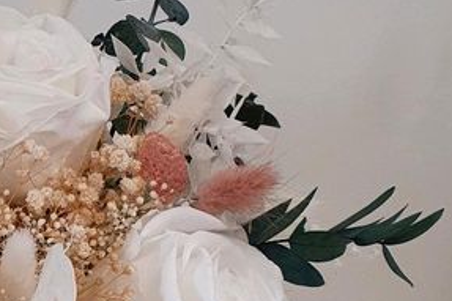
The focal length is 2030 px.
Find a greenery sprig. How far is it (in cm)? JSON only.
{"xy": [334, 240], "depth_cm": 61.9}
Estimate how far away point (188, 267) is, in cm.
59.5
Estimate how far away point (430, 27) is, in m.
0.809
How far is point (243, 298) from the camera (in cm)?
59.7
